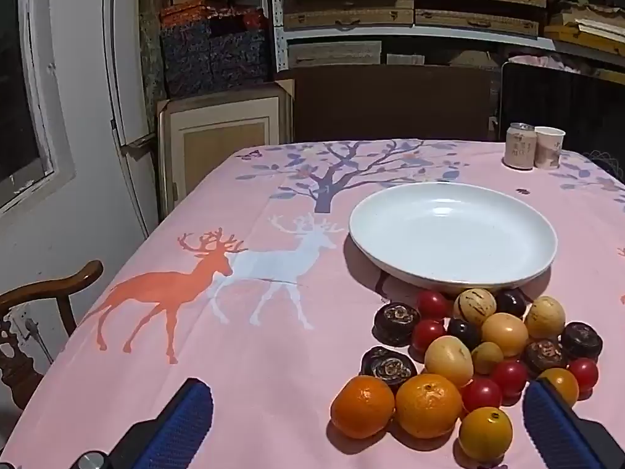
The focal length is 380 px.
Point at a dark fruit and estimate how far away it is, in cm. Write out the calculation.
Position in the image: (394, 323)
Opposite edges: (376, 315), (412, 331)
Apparent size = √((412 − 376)² + (331 − 315)²) = 39 px
Physical size ≈ 3.5 cm
Distance = focal length × physical size ÷ apparent size = 380 × 3.5 ÷ 39 = 34.1 cm
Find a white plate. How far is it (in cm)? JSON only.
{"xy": [432, 234], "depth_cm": 48.7}
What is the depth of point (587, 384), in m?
0.266
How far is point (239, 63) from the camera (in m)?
1.469
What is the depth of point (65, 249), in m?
1.083
